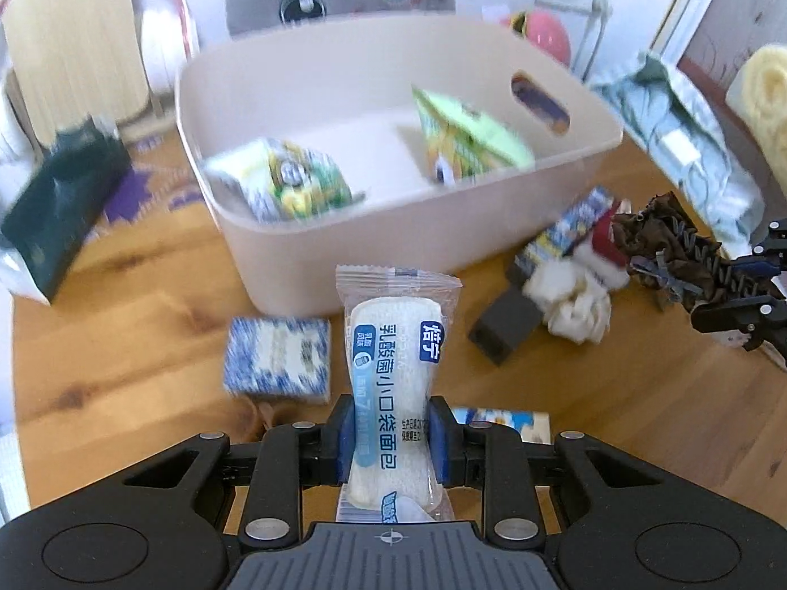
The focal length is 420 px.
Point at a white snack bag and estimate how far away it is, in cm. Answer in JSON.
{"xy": [398, 314], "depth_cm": 14.1}
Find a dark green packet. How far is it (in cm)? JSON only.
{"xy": [49, 235], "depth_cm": 25.1}
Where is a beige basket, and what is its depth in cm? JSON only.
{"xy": [329, 86], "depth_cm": 35.2}
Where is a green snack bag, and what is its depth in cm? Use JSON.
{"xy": [467, 145], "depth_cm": 30.1}
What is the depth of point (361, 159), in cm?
37.2
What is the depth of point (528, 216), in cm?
30.8
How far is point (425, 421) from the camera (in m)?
0.132
